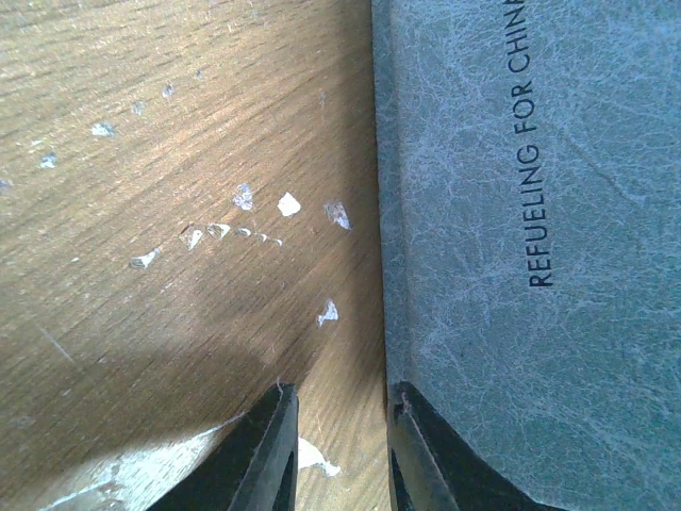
What's the camera depth reading for pixel <353, 460> in metres? No need to be exact. Approximately 0.12 m.
distance camera pixel <584, 432>
Use metres. No need to be exact. Approximately 0.08 m.
Looking at this photo, what's the depth of pixel <185, 193> in metres? No need to be exact. Approximately 0.08 m.
Q: distance between pixel <185, 193> and pixel <584, 432> in metres? No need to be exact. Approximately 0.09 m.
